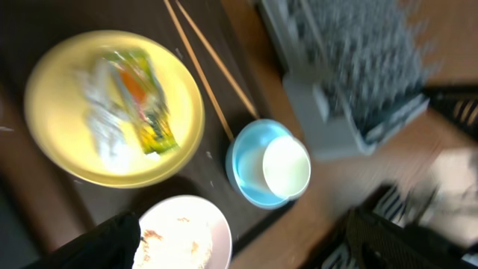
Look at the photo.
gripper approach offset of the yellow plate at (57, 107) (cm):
17.7
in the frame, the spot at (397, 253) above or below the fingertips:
below
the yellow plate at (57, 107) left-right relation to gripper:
left
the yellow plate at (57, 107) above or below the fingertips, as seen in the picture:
above
